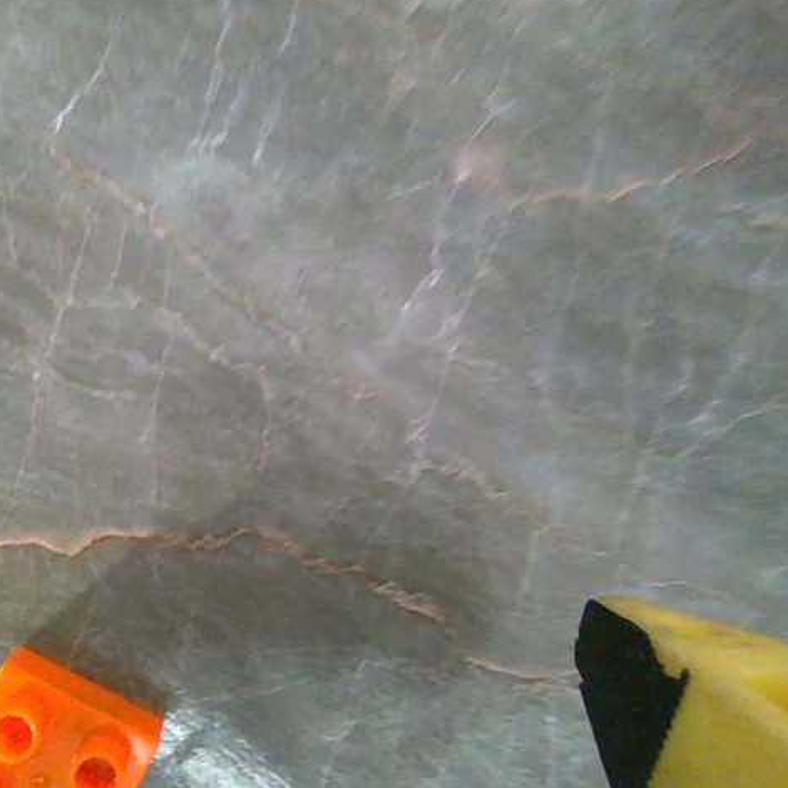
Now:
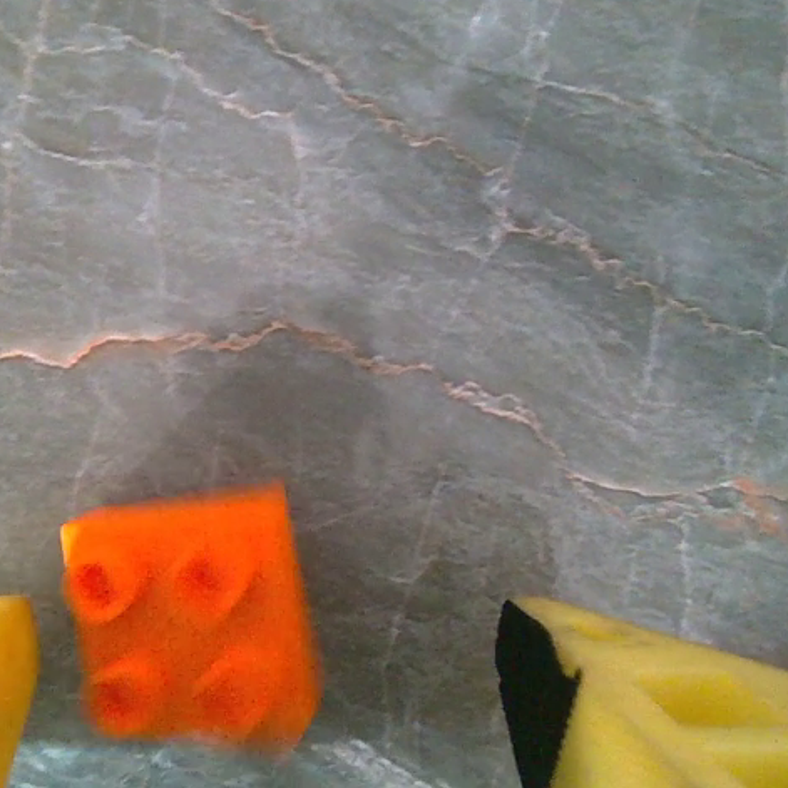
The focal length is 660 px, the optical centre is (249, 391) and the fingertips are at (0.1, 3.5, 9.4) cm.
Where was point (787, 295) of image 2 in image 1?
[628, 526]
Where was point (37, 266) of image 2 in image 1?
[54, 472]
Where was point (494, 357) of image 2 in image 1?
[410, 563]
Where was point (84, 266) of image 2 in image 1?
[92, 475]
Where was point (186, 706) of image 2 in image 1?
out of view
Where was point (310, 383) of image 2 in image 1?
[266, 578]
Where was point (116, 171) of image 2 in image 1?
[122, 402]
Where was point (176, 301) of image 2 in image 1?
[164, 507]
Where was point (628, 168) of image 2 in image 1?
[514, 424]
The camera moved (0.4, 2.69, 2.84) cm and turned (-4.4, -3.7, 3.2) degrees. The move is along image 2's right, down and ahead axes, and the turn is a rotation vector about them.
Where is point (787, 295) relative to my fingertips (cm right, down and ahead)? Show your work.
Match in image 1: (628, 526)
Lens distortion: small
With the camera's turn undone = (628, 526) rotated by (4.4, 3.7, -3.2) degrees = (688, 455)
Shift in y = 455 − 295 = 160 px
Pixels from centre = 455 − 391 = 64 px
Depth = (focal length × move down − pixels from centre × move ahead) / shift = (660 × 2.69 − 64 × 2.84) / 160 = (1775.4 − 181.76) / 160 = 1593.64 / 160 = 10.0 cm
Right of the camera = (x − centre x) × depth / focal length = (787 − 249) × 10.0 / 660 = 8.2 cm
Down from the camera = (y − centre y) × depth / focal length = (295 − 391) × 10.0 / 660 = -1.5 cm
Offset = (right, down, depth) − fingertips = (8.2, -1.5, 10.0) − (0.1, 3.5, 9.4) = (8.1, -5.0, 0.6) cm
Is that point where the fingertips would close? no
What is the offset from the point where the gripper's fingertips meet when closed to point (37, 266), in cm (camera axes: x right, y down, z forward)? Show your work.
Match in image 1: (54, 472)
Lens distortion: small
With the camera's turn undone = (54, 472) rotated by (4.4, 3.7, -3.2) degrees = (104, 429)
Shift in y = 429 − 266 = 163 px
Pixels from centre = 429 − 391 = 38 px
Depth = (focal length × move down − pixels from centre × move ahead) / shift = (660 × 2.69 − 38 × 2.84) / 163 = (1775.4 − 107.92) / 163 = 1667.48 / 163 = 10.2 cm
Right of the camera = (x − centre x) × depth / focal length = (37 − 249) × 10.2 / 660 = -3.3 cm
Down from the camera = (y − centre y) × depth / focal length = (266 − 391) × 10.2 / 660 = -1.9 cm
Offset = (right, down, depth) − fingertips = (-3.3, -1.9, 10.2) − (0.1, 3.5, 9.4) = (-3.4, -5.4, 0.8) cm
Is that point where the fingertips would close? no
